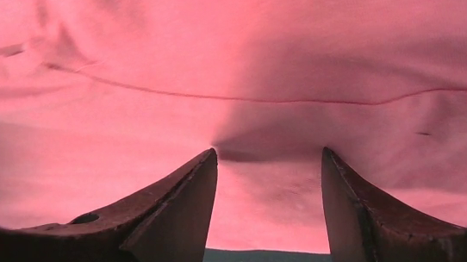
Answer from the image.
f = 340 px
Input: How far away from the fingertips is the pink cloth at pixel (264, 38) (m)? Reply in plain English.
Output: 0.053 m, roughly.
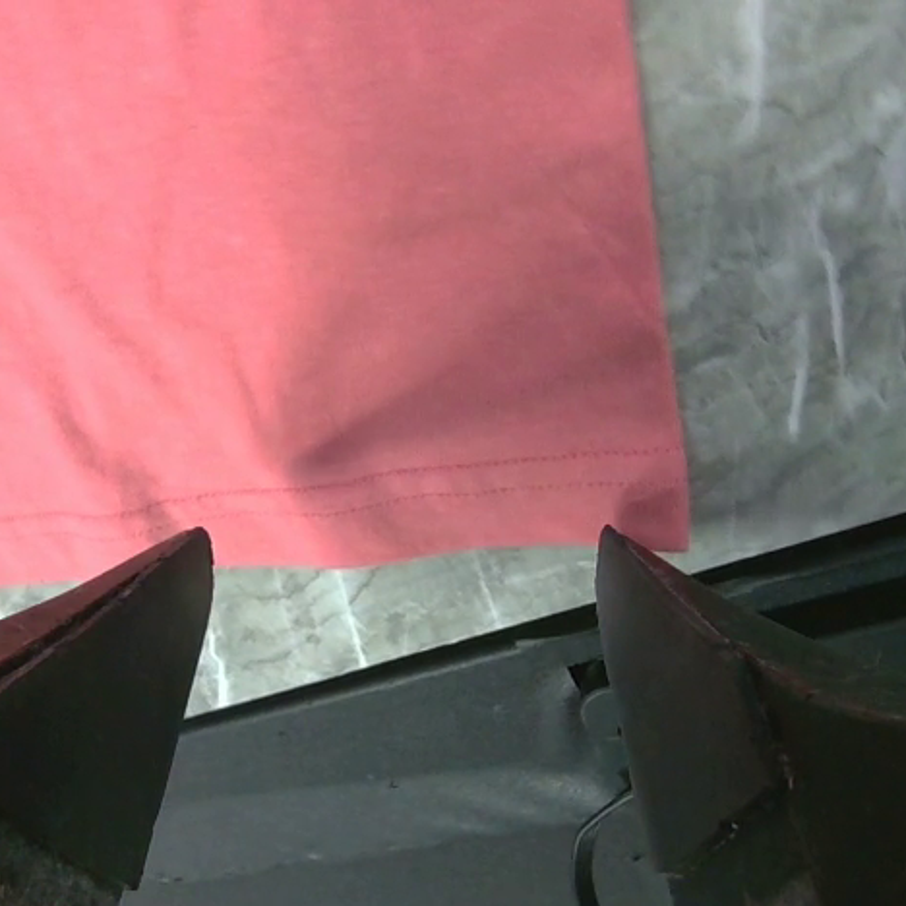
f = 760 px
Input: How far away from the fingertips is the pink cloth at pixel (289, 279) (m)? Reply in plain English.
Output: 0.057 m, roughly.
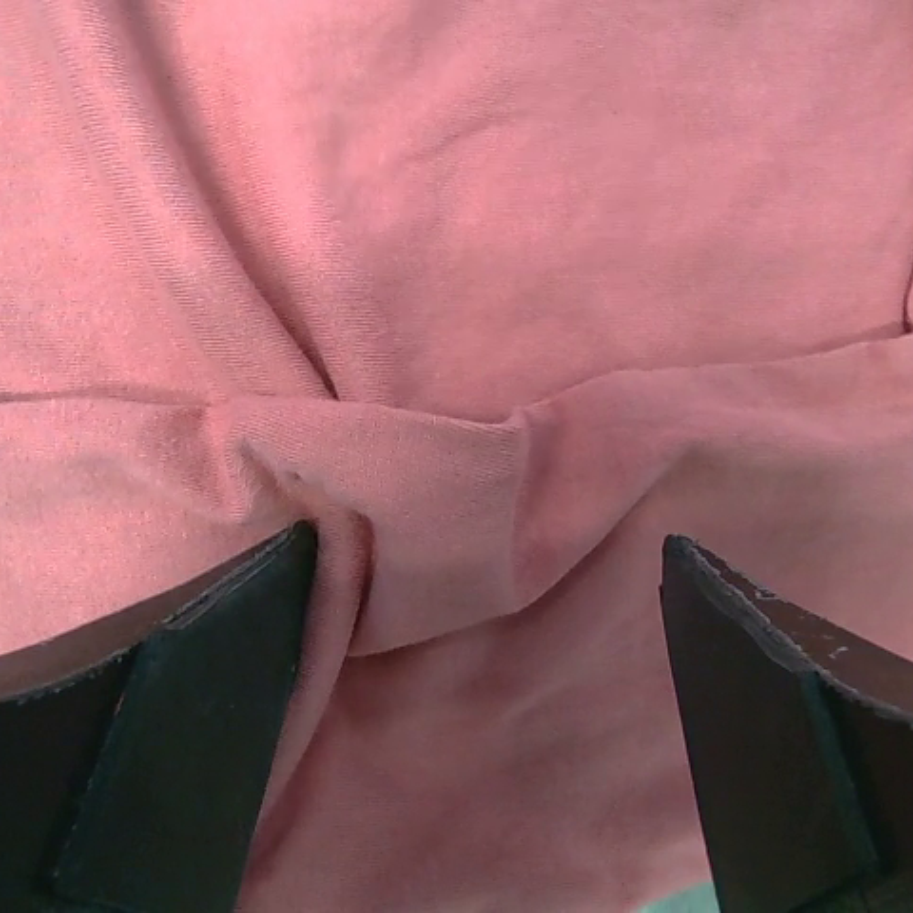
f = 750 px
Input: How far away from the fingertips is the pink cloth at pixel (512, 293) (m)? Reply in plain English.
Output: 0.051 m, roughly.
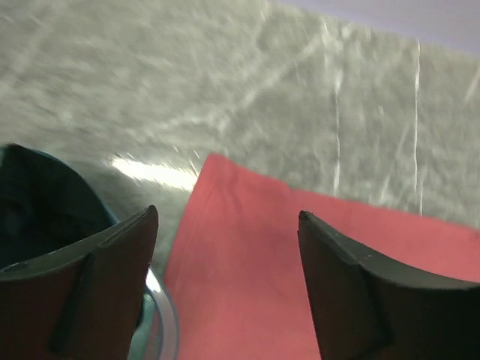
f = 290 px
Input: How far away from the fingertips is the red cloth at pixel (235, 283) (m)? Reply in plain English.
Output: 0.199 m, roughly.
